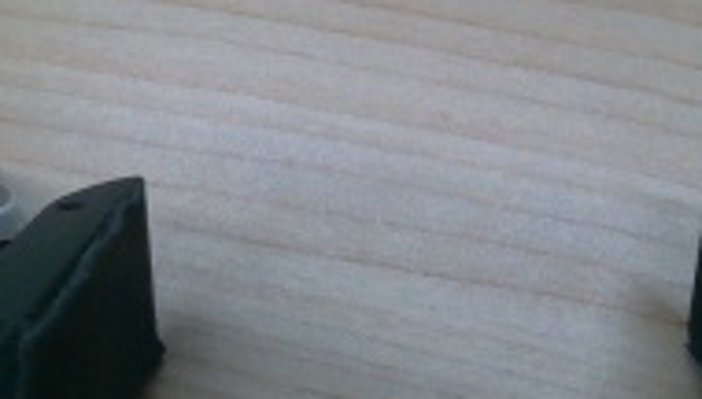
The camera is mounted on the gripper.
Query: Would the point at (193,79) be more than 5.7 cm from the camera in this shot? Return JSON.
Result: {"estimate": true}
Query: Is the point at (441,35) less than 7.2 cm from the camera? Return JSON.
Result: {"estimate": false}
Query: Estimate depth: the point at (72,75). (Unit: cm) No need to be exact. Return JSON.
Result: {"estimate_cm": 13}
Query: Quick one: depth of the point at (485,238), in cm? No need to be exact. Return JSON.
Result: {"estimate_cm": 11}
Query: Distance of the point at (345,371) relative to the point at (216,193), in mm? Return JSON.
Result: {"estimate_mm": 32}
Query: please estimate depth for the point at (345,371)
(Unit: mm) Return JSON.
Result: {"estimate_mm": 105}
